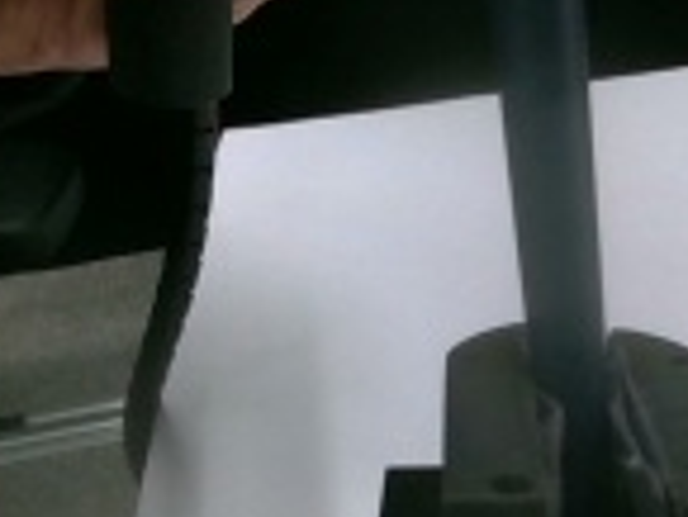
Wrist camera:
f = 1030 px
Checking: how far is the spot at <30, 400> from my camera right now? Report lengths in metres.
I'd say 1.637 m.

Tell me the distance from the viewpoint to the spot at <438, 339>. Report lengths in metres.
The camera is 0.359 m from the spot at <438, 339>.

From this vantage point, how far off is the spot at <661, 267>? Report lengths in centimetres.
The camera is 37.0 cm from the spot at <661, 267>.

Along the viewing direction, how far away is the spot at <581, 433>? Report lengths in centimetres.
It's 9.0 cm away.

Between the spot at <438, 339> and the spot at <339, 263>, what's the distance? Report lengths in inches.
Looks like 2.8 in.

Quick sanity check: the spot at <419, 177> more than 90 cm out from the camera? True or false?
false

